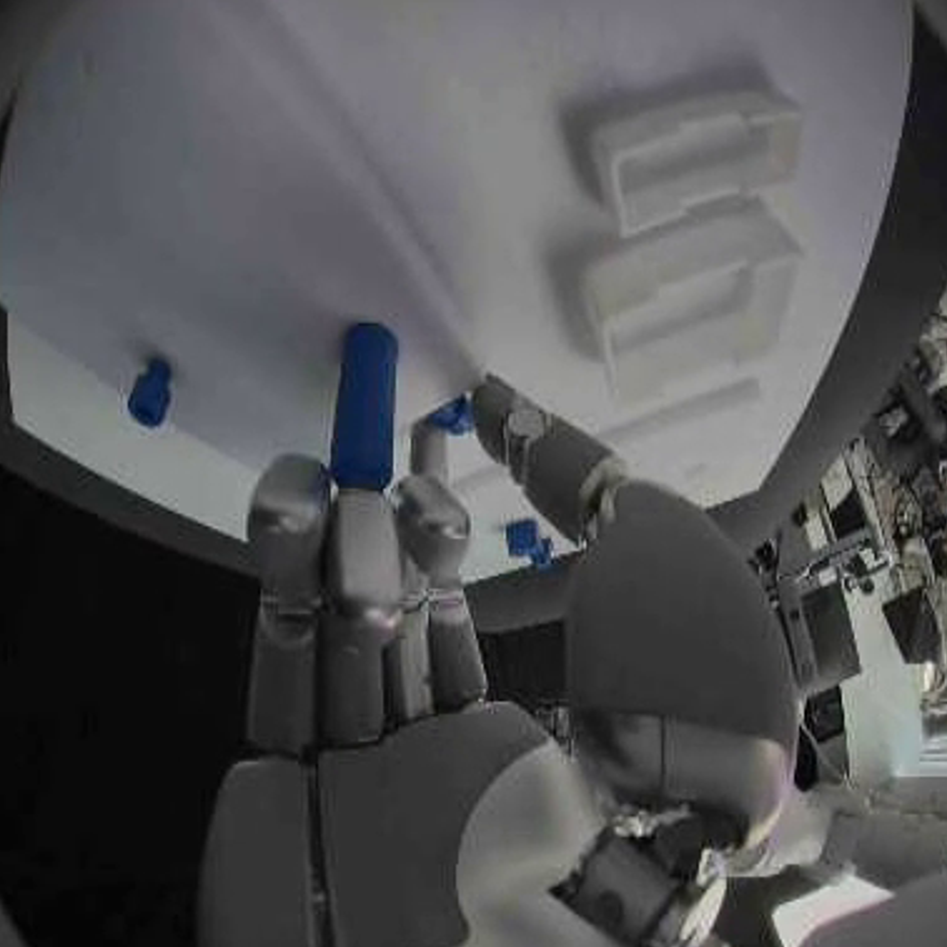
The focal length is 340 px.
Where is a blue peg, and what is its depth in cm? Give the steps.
Location: (364, 402)
Edges: (358, 487), (373, 323)
Apparent span = sqrt((373 - 358)^2 + (487 - 323)^2) = 165 px
Physical span: about 4.2 cm
Depth = focal length * physical span / apparent span = 340 * 4.2 / 165 = 8.7 cm
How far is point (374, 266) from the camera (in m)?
0.08
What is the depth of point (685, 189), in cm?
6.8
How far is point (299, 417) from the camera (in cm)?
11.6
